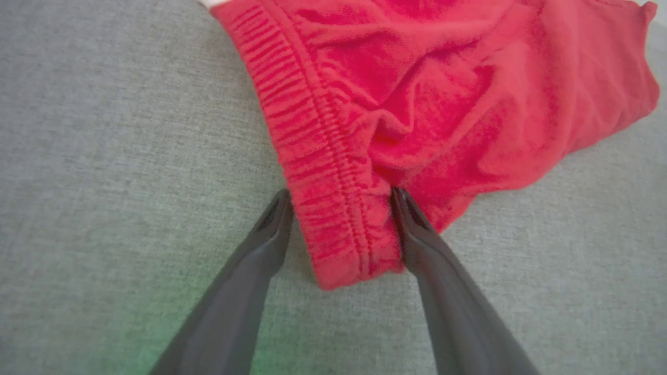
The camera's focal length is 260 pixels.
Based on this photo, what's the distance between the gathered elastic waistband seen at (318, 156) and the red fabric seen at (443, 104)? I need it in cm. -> 6.1
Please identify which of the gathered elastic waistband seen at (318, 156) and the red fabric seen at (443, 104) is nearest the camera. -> gathered elastic waistband
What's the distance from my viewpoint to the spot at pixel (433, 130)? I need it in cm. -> 10.4
